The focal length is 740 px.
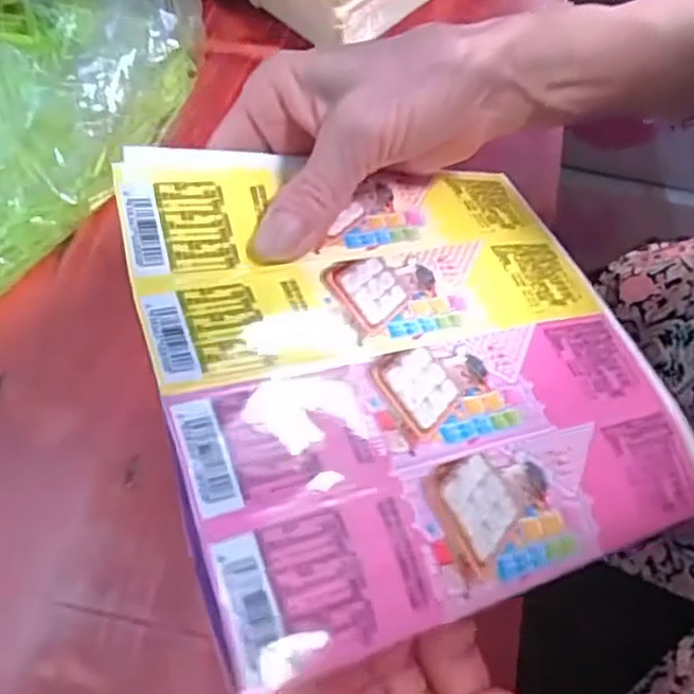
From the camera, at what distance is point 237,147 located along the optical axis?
25.9cm

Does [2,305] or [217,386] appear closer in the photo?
[217,386]

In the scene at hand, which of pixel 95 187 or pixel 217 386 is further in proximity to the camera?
pixel 95 187

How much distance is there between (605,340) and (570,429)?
48mm

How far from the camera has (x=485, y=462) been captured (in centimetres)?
22.7

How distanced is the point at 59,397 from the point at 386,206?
16.6 centimetres

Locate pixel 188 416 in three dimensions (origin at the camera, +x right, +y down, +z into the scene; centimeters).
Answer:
(-4.3, 1.8, 20.8)

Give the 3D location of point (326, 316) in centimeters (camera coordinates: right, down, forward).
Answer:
(-0.6, -1.1, 24.2)

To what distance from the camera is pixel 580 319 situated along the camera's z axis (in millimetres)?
277

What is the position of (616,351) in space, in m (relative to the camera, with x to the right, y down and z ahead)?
(0.101, 0.001, 0.273)

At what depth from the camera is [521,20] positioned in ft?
0.81

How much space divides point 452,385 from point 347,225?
0.07 metres

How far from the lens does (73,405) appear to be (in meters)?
0.33

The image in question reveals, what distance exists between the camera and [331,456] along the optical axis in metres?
0.21

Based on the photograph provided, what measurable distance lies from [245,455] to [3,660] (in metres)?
0.15

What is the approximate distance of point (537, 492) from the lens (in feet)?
0.75

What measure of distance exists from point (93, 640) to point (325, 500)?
0.465 feet

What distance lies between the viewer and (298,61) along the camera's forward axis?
249 millimetres

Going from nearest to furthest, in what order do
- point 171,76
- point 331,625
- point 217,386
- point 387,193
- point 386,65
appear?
point 331,625 < point 217,386 < point 386,65 < point 387,193 < point 171,76

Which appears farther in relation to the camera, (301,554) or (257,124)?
(257,124)

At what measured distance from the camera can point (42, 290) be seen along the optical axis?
0.35m

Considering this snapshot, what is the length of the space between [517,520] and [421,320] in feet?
0.23

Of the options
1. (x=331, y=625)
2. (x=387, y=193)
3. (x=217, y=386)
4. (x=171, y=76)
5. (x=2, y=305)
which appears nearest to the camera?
(x=331, y=625)
